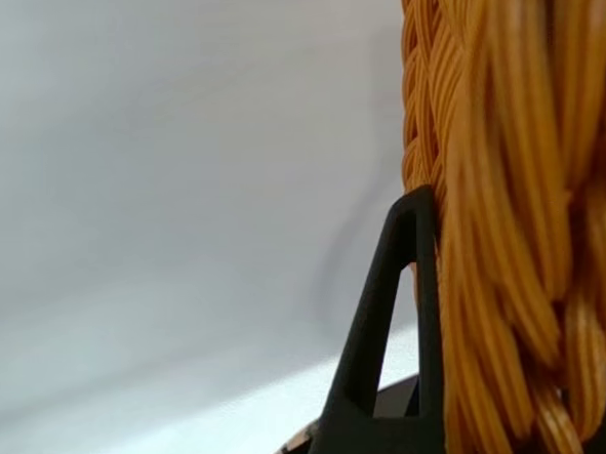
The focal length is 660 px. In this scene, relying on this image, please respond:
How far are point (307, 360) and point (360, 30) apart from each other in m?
0.139

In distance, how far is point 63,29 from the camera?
18.1 centimetres

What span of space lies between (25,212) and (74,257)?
21 millimetres

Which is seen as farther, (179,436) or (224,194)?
(179,436)

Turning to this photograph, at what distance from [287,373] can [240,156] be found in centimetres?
10.5

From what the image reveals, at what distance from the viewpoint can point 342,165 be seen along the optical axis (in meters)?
0.234

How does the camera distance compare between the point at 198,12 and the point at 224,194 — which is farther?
the point at 224,194

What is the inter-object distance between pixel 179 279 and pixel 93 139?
0.058 m

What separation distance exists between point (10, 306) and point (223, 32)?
0.105 metres

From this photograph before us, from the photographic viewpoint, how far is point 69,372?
0.240 metres

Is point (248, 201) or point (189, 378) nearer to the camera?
point (248, 201)

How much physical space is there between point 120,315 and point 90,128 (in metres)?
0.068

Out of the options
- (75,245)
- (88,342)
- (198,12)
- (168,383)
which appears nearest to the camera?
(198,12)

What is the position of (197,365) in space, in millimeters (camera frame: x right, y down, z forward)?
(-38, 52, 259)

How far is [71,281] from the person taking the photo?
0.221m

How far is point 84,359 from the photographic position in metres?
0.239

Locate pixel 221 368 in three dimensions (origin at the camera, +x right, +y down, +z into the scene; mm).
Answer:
(-30, 55, 265)

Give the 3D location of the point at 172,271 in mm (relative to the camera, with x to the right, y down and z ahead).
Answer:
(-42, 15, 232)

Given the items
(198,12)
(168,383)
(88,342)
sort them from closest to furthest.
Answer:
(198,12) → (88,342) → (168,383)

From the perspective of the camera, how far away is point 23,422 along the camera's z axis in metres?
0.244

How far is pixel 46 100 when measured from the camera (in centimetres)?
18.9

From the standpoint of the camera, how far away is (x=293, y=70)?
20.8 cm

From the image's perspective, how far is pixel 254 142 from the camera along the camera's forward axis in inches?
8.54
